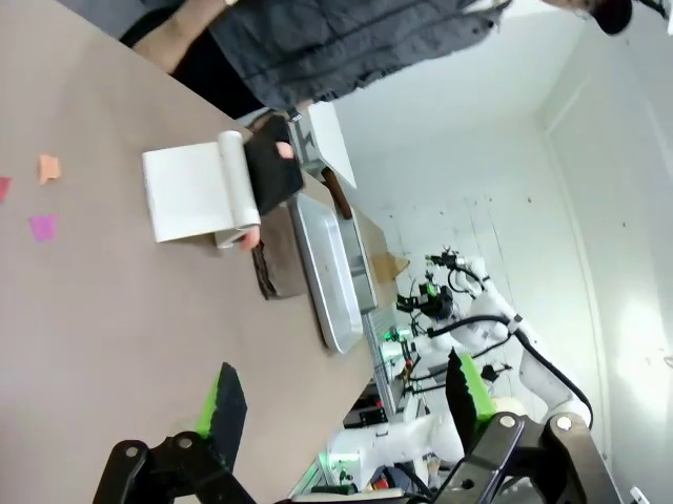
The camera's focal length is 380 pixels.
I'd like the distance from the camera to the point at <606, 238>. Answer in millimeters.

About 2859 mm.

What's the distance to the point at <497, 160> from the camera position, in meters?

About 3.797 m.

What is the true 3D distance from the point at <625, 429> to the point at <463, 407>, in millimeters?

About 4081 mm.

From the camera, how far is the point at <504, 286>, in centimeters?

About 382.4 cm.

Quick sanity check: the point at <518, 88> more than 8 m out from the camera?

Nope.

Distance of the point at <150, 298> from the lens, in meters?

About 0.335 m.

